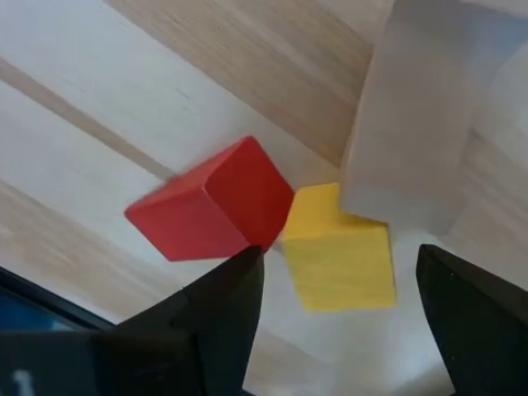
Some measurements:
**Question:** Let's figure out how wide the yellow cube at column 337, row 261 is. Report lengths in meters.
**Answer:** 0.029 meters

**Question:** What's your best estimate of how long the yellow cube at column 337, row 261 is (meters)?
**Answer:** 0.041 meters

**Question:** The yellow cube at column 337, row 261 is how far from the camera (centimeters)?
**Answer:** 10.1 centimeters

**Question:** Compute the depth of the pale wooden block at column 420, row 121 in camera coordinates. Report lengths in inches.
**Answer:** 3.5 inches

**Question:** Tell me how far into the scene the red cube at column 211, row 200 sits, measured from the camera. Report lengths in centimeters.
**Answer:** 10.0 centimeters

